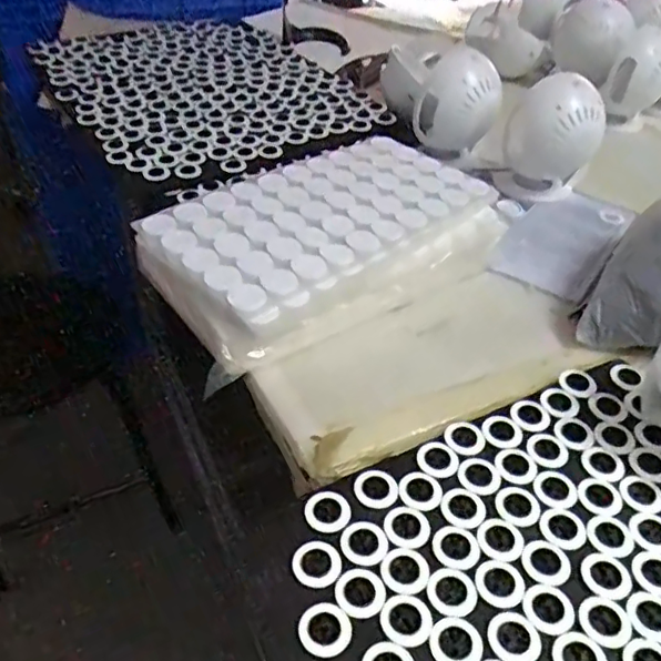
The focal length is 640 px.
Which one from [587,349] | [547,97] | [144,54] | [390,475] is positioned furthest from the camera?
[144,54]

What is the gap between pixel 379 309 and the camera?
563mm

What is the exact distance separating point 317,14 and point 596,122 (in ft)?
2.45

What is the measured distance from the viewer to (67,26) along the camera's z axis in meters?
0.90

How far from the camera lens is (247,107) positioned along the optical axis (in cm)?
79.9

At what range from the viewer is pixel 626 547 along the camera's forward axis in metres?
0.40

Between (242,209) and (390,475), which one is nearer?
(390,475)

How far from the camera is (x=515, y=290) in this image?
62.1 cm

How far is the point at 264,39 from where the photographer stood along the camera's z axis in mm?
956

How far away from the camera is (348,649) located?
0.34 m

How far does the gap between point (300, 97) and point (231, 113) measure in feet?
0.32

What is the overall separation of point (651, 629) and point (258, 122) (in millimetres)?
643

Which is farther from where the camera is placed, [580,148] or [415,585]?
[580,148]

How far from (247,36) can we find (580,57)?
0.49 m

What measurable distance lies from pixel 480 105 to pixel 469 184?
0.458 feet

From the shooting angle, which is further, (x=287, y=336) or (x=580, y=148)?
(x=580, y=148)

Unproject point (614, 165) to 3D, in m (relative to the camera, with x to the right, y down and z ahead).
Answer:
(0.393, -0.227, 0.885)

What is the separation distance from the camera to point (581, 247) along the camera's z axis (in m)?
0.69

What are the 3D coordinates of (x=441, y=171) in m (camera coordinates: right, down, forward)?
(0.110, -0.158, 0.635)

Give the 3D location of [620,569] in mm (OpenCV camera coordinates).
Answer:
(175, 144, 386)

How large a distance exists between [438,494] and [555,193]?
18.01 inches

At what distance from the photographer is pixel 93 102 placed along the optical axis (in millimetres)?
790

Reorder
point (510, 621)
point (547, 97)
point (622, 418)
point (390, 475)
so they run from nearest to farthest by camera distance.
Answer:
point (510, 621) → point (390, 475) → point (622, 418) → point (547, 97)
